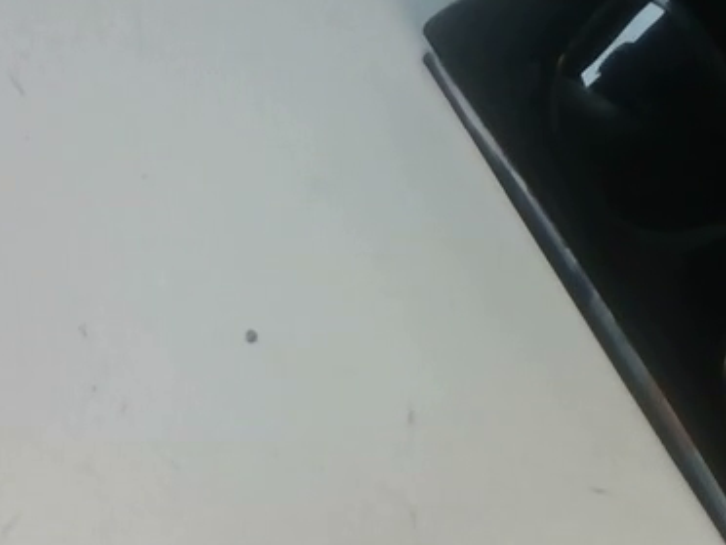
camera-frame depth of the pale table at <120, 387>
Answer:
Looks like 32.1 cm.
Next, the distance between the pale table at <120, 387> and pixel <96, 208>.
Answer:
About 5.0 cm apart.
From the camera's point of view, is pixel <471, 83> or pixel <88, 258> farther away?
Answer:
Pixel <88, 258> is farther.
